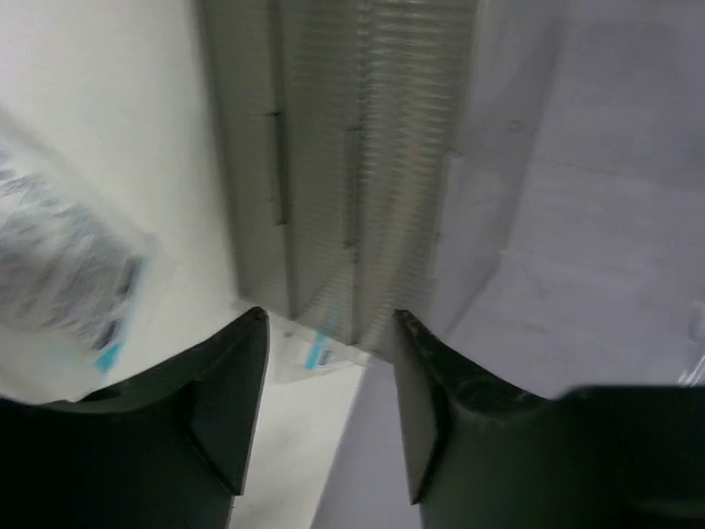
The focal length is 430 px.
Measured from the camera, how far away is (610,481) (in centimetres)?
3.3

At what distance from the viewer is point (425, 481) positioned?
8.5 cm

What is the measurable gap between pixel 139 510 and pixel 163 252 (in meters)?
0.226

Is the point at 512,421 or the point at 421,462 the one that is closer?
the point at 512,421

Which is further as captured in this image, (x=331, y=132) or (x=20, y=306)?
(x=331, y=132)

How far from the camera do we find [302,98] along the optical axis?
233 millimetres

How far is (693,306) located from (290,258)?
0.324m

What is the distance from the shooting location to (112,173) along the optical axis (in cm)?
22.4

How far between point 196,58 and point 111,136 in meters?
0.069

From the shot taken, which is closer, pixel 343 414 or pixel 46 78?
pixel 46 78

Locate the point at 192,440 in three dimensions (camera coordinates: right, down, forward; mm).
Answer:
(-27, 30, 76)

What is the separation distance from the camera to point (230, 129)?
0.886ft

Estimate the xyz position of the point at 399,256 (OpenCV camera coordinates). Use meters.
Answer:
(0.032, -0.007, 0.251)

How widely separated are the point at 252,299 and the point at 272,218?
3.33 inches

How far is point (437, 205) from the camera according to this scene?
22.3 cm

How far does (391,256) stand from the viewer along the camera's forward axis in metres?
0.254

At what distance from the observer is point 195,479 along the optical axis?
0.254ft

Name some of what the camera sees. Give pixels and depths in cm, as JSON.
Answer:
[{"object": "packet", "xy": [66, 265], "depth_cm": 17.3}, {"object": "box", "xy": [353, 165], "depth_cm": 23.8}]
